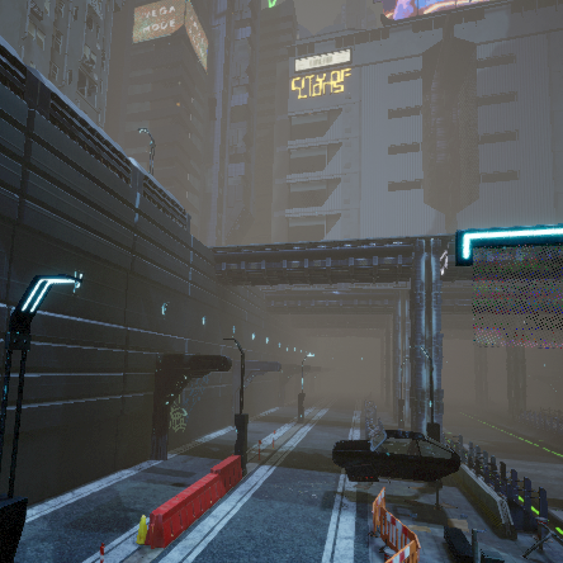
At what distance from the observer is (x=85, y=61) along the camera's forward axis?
36084mm

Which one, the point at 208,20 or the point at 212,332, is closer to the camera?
the point at 212,332

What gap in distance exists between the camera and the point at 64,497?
11790mm

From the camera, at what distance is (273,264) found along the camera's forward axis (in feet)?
85.1

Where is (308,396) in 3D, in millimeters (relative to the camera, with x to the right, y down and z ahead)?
(4238, 19316, 66868)

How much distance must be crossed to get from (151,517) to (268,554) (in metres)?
2.98

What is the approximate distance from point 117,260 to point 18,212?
4.79 m

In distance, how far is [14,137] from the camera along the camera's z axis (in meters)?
11.1

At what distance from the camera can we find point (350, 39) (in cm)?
7510

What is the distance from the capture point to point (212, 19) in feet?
233

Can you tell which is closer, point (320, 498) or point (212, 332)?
point (320, 498)

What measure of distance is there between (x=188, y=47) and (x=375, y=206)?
3684 centimetres

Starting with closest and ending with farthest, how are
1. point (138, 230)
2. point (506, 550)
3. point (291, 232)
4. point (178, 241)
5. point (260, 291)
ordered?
point (506, 550) < point (138, 230) < point (178, 241) < point (260, 291) < point (291, 232)

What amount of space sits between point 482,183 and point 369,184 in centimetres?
1569

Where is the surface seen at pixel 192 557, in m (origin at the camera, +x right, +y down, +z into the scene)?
(-2.09, 6.47, 8.71)

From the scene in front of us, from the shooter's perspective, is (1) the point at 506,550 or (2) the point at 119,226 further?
(2) the point at 119,226

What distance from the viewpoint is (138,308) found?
57.6ft

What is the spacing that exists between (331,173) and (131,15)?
38.2 metres

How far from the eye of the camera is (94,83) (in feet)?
122

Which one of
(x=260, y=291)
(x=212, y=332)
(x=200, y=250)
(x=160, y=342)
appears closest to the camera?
(x=160, y=342)

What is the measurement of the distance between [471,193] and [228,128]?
40.5m

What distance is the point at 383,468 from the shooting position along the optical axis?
13.1 metres

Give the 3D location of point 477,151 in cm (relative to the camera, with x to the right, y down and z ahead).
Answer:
(2848, -1878, 6686)
